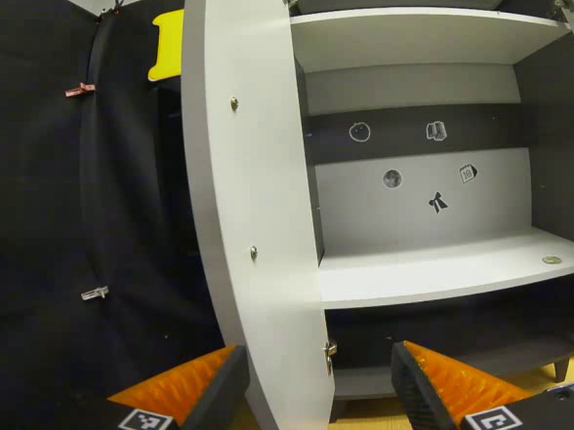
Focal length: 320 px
Input: I'd like to know the distance between the spot at pixel 508,45 and the shoe cabinet seen at 437,278. I need it in meters. Reply in plain English.
Output: Somewhere around 0.515m.
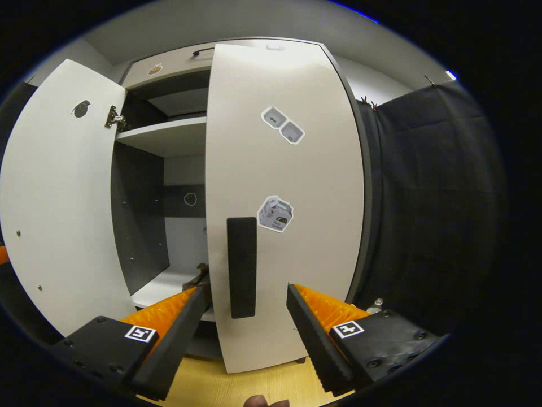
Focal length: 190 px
Input: I'd like to know the distance between the shelf seen at 165,285 and the small bottle seen at 375,306. I need it in meters. Reply in plain English.
Output: Somewhere around 0.729m.
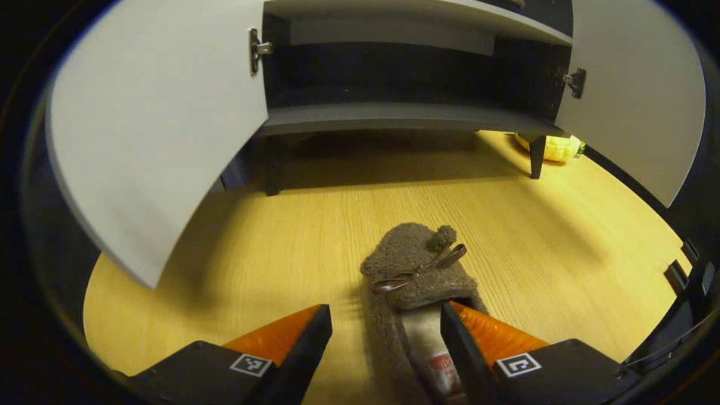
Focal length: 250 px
Input: I'd like to know the distance between the spot at pixel 439,289 and the wooden floor seen at 281,238. I need it in meters. Reply in plain English.
Output: Somewhere around 0.207m.
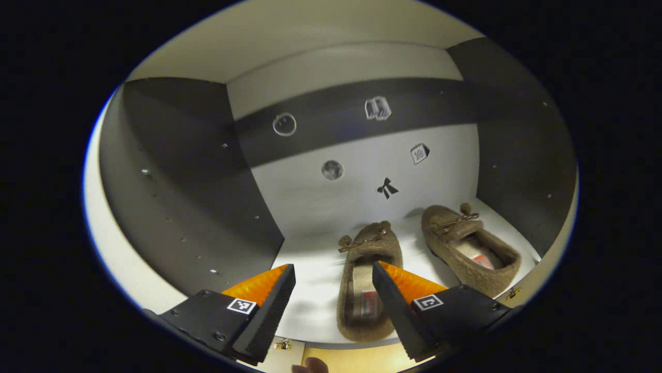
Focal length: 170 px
Input: I'd like to know the distance between the back panel seen at 362,171 and the white bottom shelf seen at 315,274. I need it in meters. Reply in plain English.
Output: Somewhere around 0.221m.
